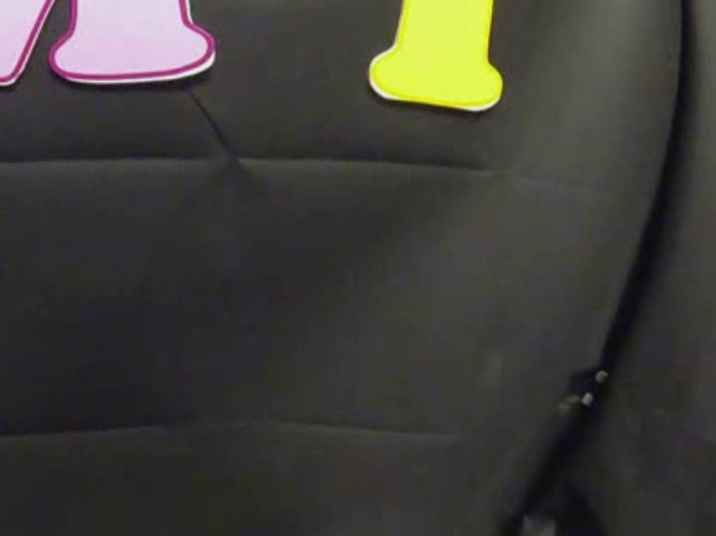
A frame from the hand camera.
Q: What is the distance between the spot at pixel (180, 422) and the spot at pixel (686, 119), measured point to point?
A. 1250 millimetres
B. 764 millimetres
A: B. 764 millimetres
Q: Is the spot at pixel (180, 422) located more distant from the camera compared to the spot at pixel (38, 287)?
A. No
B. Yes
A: B. Yes
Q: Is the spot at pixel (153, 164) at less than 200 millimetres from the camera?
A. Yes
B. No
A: B. No
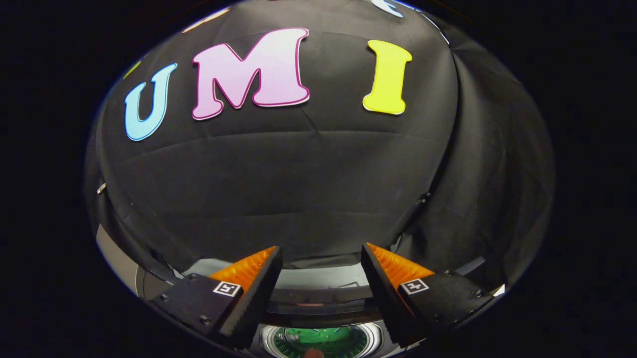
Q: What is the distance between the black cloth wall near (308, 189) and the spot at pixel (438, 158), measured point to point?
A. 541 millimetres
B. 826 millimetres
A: A. 541 millimetres
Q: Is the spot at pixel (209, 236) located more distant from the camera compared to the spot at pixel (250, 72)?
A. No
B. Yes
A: B. Yes
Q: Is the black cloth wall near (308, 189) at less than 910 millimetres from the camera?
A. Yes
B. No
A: A. Yes
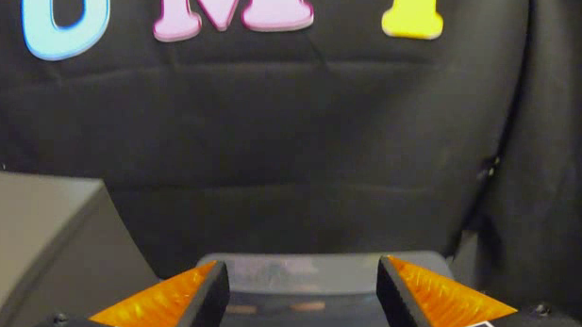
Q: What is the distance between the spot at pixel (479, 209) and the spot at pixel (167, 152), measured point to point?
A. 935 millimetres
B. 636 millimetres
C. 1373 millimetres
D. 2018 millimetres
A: A. 935 millimetres
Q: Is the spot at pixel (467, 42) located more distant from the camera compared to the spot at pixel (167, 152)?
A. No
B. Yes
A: A. No
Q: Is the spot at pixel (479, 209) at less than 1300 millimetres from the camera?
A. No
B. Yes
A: B. Yes
